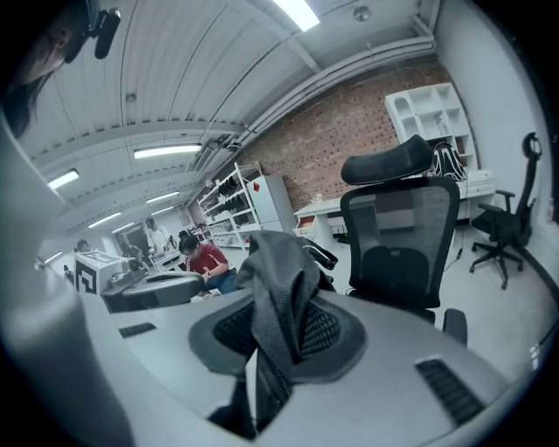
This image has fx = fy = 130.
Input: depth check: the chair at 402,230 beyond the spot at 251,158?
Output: no
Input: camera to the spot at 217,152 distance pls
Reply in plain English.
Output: About 2.75 m from the camera.
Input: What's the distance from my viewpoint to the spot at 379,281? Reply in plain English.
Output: I'd estimate 0.51 m.
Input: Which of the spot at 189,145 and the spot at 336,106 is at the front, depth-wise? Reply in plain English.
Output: Going with the spot at 336,106.
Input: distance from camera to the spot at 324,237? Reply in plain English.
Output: It's about 2.03 m away.
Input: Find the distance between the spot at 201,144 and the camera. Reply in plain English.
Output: Roughly 2.04 m.
